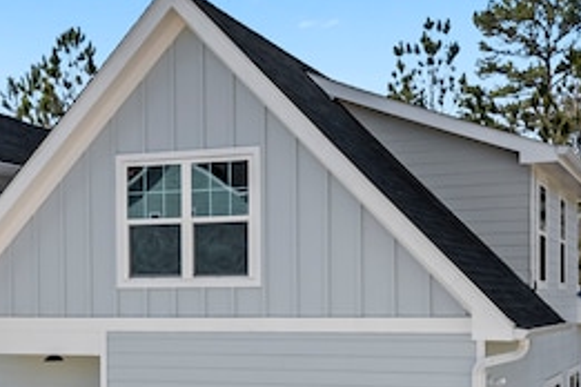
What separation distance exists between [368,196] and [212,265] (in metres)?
2.05

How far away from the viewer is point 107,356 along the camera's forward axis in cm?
1030

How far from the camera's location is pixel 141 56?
10.4 m

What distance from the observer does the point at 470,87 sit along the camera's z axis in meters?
23.0

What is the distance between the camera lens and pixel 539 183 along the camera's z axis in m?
12.1

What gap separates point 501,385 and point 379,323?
1535 mm

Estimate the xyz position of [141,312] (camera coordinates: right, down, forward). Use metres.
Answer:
(-1.72, 1.38, 10.20)

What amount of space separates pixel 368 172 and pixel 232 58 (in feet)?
6.33

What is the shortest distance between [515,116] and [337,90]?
1124 cm

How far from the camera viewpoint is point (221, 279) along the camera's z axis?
32.6ft

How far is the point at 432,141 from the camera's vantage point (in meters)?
12.1

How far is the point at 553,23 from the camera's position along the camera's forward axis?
929 inches

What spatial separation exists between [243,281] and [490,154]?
13.2ft

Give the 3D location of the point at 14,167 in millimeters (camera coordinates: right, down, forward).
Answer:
(-4224, -372, 13801)

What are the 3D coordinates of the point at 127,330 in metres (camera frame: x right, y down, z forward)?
(-1.88, 1.59, 10.25)

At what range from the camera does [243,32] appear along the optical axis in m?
11.2

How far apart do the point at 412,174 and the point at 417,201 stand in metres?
1.76

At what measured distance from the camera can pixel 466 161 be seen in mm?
11943
